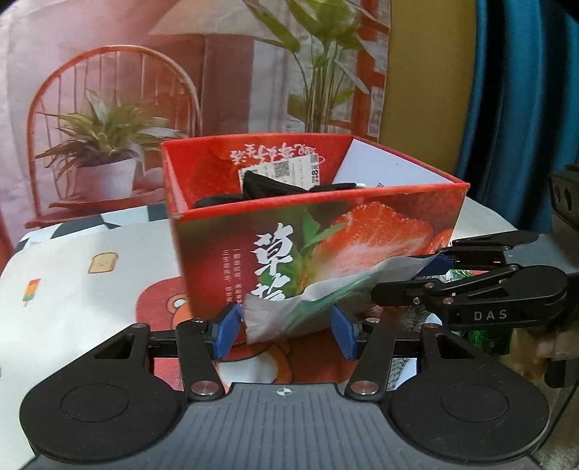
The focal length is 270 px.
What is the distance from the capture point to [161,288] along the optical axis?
26.8cm

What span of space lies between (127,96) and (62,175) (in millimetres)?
222

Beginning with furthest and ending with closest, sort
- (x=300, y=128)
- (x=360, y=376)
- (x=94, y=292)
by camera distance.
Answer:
1. (x=300, y=128)
2. (x=94, y=292)
3. (x=360, y=376)

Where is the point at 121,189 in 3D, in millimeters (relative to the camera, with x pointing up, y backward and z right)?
(119, -510, -356)

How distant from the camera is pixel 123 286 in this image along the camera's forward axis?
26.4cm

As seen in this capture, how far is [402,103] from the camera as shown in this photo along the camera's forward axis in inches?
26.28

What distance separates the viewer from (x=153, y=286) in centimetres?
27.0

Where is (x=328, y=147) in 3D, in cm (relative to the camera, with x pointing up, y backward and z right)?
(15.3, -41.0, 6.8)

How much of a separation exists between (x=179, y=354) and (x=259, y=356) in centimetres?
14.9

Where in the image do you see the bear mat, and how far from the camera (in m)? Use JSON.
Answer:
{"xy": [159, 300], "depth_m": 0.254}

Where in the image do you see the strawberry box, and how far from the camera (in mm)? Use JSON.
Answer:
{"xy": [326, 231], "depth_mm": 190}

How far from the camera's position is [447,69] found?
0.577m

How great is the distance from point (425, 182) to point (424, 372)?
300 mm

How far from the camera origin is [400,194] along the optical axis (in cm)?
20.5

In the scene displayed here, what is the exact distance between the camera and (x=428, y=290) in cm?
14.6

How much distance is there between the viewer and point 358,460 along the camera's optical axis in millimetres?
38

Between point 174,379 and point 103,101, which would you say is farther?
point 103,101

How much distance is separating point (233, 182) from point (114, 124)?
318 mm

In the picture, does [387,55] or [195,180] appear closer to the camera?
[195,180]
